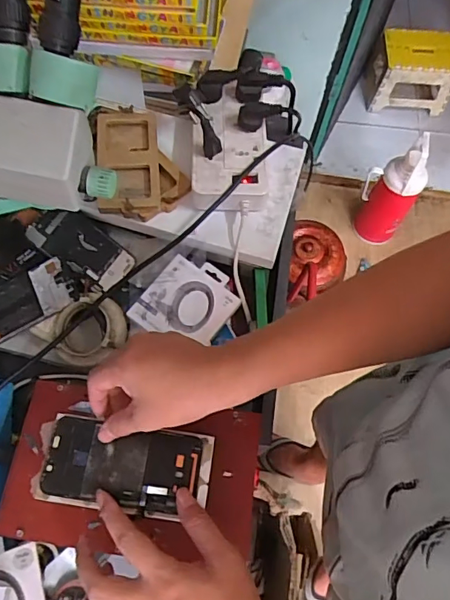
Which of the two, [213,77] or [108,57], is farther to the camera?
[108,57]

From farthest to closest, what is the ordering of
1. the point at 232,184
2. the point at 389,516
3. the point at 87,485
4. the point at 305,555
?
1. the point at 305,555
2. the point at 232,184
3. the point at 87,485
4. the point at 389,516

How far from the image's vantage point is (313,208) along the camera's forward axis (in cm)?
173.6

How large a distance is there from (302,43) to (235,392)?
1200mm

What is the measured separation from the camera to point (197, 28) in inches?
26.64

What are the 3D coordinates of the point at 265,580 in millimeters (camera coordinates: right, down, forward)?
(95, 654, 1144)

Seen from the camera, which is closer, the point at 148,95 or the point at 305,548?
the point at 148,95

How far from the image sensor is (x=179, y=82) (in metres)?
0.752

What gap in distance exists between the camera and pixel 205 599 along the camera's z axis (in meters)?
0.384

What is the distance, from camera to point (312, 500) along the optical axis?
1308 millimetres

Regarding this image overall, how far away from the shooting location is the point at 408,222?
169.6 cm

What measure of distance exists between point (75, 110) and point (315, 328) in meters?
0.316

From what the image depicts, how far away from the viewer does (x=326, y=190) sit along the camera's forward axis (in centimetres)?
176.5

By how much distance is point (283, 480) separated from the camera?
52.84 inches

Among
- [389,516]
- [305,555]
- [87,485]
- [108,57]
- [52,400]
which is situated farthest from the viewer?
[305,555]

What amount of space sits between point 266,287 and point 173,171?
8.03 inches

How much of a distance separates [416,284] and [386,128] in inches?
69.78

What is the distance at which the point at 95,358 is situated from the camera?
59.2cm

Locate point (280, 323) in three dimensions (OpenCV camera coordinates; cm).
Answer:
(4.7, 2.0, 41.6)

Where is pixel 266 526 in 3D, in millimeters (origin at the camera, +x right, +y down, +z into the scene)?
(101, 552, 1193)

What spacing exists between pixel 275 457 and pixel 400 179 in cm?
85.0

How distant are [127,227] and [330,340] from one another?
1.189ft

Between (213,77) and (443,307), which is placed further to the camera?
(213,77)
